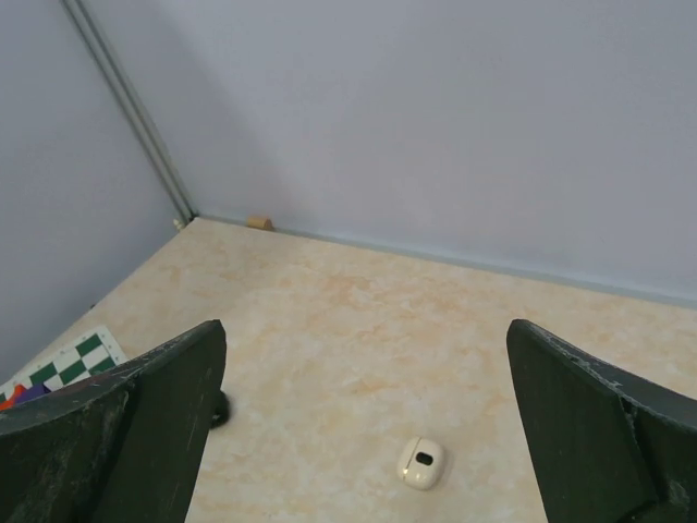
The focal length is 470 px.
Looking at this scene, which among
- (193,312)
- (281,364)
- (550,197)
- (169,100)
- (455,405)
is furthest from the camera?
(169,100)

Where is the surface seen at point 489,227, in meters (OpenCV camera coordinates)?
(0.216, -0.052, 0.708)

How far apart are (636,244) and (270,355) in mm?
530

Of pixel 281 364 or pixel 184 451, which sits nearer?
pixel 184 451

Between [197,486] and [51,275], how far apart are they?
531 millimetres

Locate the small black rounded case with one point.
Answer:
(222, 410)

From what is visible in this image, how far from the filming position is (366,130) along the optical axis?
706 mm

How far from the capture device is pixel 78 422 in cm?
7.7

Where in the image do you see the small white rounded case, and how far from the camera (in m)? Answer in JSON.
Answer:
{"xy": [420, 462], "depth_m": 0.502}

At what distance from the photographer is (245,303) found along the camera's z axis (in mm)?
794

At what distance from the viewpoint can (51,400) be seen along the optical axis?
8.7 cm

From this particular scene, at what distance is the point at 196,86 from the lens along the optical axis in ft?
2.718

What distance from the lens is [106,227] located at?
94.9 cm

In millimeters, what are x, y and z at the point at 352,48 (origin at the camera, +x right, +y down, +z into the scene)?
(6, -284, 630)

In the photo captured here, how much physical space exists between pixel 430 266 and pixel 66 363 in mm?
606

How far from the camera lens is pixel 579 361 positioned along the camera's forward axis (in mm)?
101

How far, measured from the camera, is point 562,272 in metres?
0.689

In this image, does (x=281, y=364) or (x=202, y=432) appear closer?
(x=202, y=432)

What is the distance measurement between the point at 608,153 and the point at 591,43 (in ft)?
0.431
